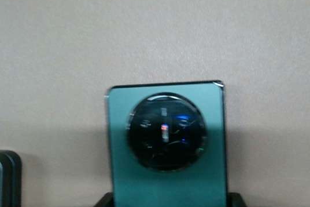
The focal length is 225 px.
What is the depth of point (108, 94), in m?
0.131
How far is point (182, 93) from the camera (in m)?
0.128
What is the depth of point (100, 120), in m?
0.144
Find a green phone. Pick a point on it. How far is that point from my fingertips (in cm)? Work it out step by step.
Where the fingertips would meet: pixel (172, 200), depth ~ 16.4 cm
Green phone: pixel (168, 164), depth ~ 12.8 cm
Forward = object depth - fingertip depth = 12.8 - 16.4 = -3.6 cm
Right of the fingertips ~ 0.0 cm
Down from the fingertips ~ -3.4 cm
Straight-line distance = sqrt(forward**2 + right**2 + down**2) = sqrt((-3.6)**2 + 0.0**2 + (-3.4)**2) = 5.0 cm
